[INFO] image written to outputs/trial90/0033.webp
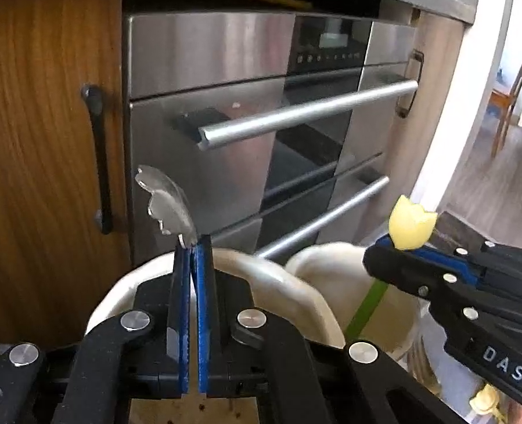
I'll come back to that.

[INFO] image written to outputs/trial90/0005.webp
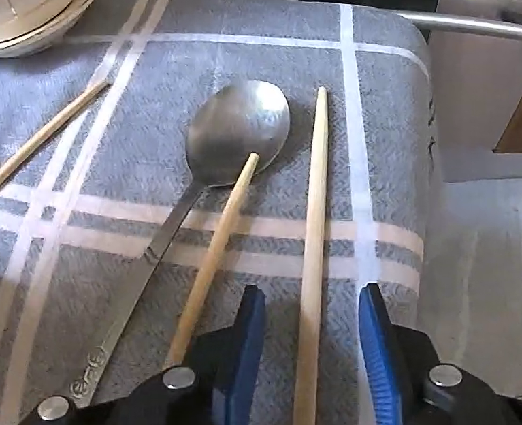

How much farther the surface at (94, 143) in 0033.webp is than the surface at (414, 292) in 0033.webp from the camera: 4.6 in.
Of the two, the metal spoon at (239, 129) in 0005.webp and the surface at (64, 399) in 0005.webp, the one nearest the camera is the surface at (64, 399) in 0005.webp.
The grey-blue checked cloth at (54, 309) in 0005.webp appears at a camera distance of 5.3 in.
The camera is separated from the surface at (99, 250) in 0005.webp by 5.8 in.
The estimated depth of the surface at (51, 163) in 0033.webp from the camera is 10.1 in.
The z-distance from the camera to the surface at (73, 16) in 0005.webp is 8.3 in.
